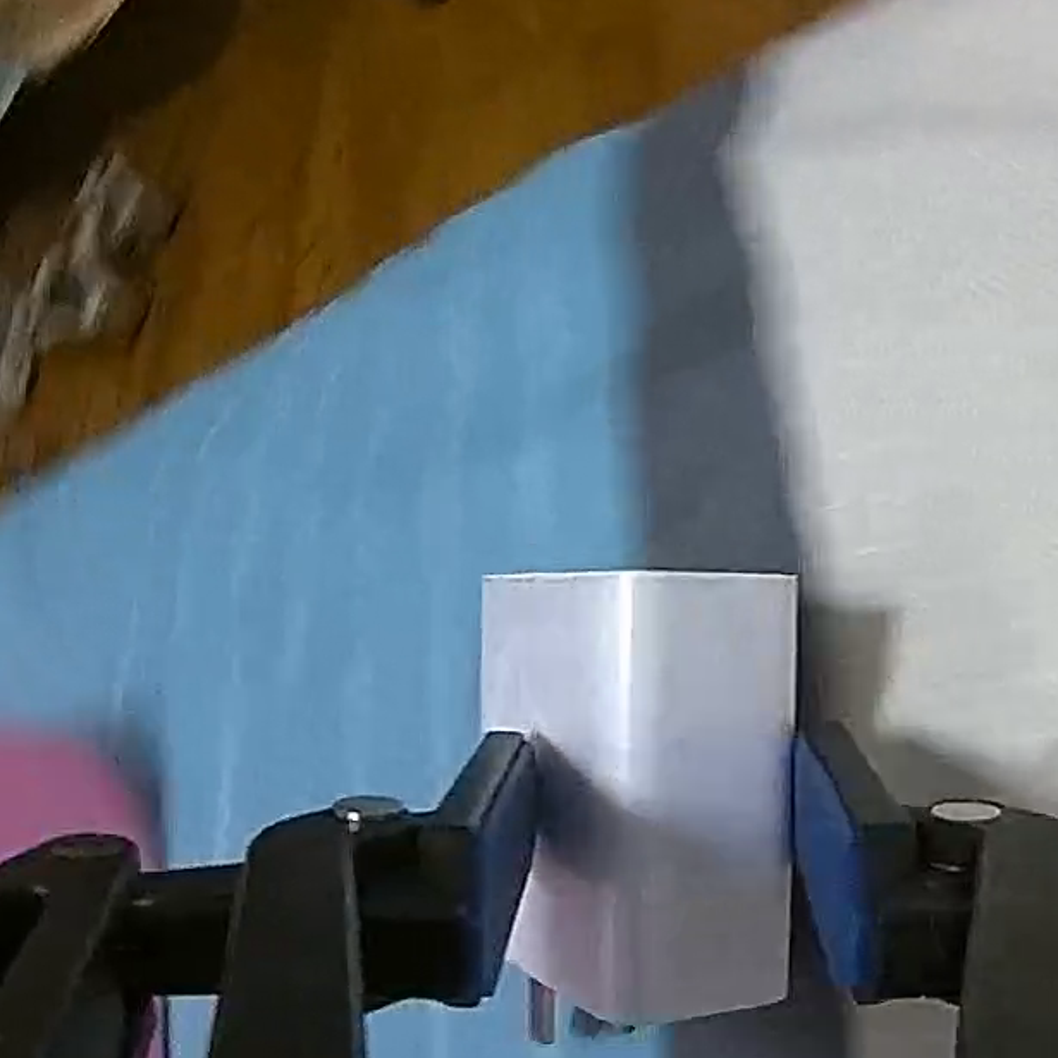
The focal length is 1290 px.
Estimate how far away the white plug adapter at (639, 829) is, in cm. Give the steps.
Real span ≈ 4.9 cm
Endpoints: (639, 570), (639, 1027)
Span in the image = 1027 - 570 = 457 px
Depth = focal length · real span / span in the image = 1290 · 4.9 / 457 = 13.8 cm
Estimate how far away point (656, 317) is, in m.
0.23
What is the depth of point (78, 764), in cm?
24.0
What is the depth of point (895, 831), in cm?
9.9
